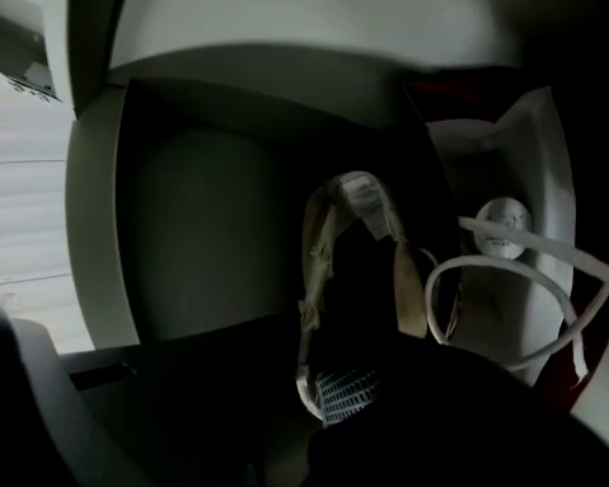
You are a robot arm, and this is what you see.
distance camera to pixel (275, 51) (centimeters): 6.1
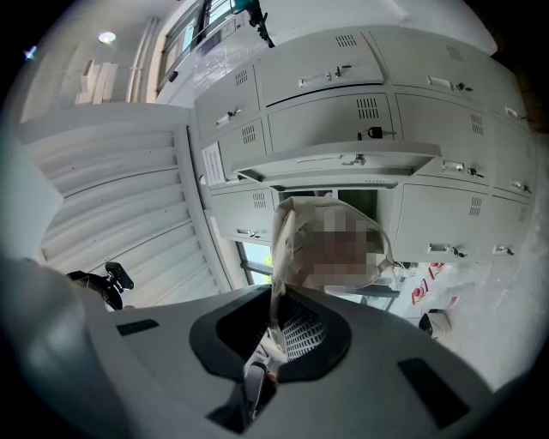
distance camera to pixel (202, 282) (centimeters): 171.5
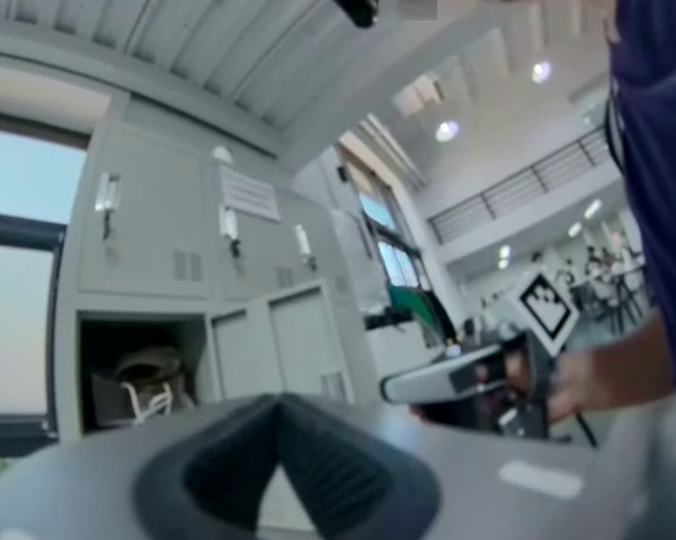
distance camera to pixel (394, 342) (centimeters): 100.7
